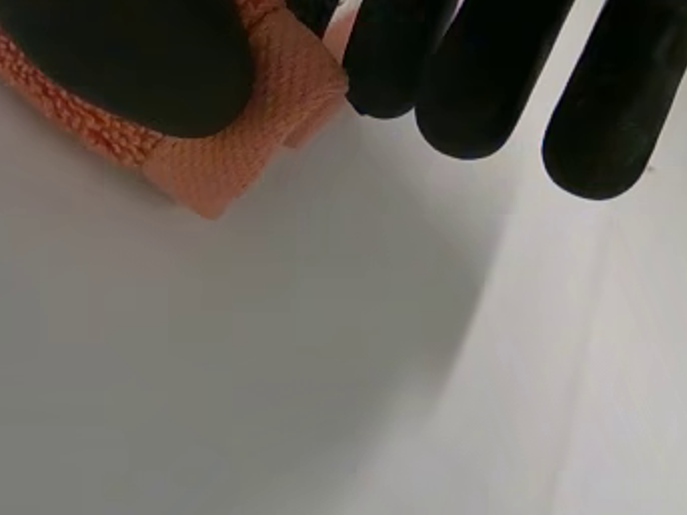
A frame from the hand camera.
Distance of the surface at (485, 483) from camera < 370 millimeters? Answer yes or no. Yes.
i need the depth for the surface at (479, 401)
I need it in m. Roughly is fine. 0.16 meters.
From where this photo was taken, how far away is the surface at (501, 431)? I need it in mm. 162 millimeters.
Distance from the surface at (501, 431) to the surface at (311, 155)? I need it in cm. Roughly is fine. 7 centimeters.
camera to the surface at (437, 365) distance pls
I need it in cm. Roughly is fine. 16 centimeters.
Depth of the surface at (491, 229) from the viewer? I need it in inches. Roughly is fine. 8 inches.
